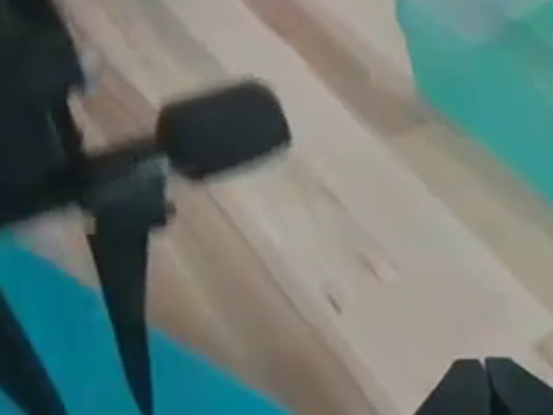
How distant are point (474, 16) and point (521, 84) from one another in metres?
0.13

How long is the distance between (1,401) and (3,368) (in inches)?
4.52

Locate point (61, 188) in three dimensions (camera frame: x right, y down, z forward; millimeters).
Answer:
(-67, -6, 242)

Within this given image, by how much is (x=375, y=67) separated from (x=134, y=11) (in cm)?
18.5

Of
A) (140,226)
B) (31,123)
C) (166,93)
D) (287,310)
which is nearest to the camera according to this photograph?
(31,123)

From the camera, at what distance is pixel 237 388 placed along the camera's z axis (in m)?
0.32

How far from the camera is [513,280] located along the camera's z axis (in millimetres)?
329

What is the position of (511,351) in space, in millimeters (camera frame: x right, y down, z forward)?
(108, 66, 306)

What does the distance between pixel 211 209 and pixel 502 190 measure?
15.8 centimetres

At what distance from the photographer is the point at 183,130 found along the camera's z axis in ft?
0.80

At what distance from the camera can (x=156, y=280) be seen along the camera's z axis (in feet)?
1.23

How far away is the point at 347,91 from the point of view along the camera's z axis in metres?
0.43

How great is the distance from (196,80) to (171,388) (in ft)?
0.69

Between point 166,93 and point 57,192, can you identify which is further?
point 166,93

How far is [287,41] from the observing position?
1.559 feet

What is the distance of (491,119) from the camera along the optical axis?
1.204 feet

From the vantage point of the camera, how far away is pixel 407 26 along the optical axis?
40.6 cm

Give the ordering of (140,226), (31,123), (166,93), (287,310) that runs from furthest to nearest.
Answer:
(166,93) → (287,310) → (140,226) → (31,123)

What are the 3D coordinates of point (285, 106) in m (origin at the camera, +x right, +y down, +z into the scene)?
(0.007, -0.061, 0.437)

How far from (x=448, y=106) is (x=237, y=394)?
20.4 cm

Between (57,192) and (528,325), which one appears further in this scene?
(528,325)

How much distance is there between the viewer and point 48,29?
0.621 feet
